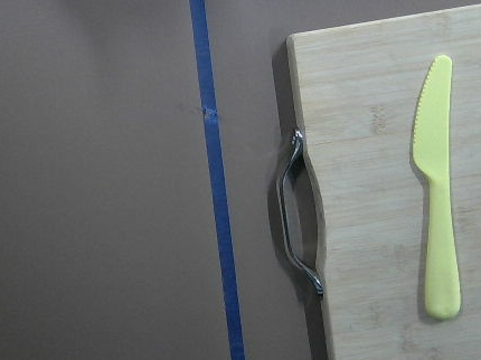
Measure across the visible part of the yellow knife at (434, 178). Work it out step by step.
Real size: about 16.4 cm
Edges: (430, 69), (440, 319)
Apparent size = sqrt((440 - 430)^2 + (319 - 69)^2) = 250 px
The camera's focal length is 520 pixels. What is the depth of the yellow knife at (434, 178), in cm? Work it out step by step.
Depth = focal length * real size / apparent size = 520 * 16.4 / 250 = 34.1 cm
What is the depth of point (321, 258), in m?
0.35
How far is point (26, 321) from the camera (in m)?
0.36
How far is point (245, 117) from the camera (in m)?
0.35
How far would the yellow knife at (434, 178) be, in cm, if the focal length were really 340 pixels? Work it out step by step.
Depth = focal length * real size / apparent size = 340 * 16.4 / 250 = 22.3 cm
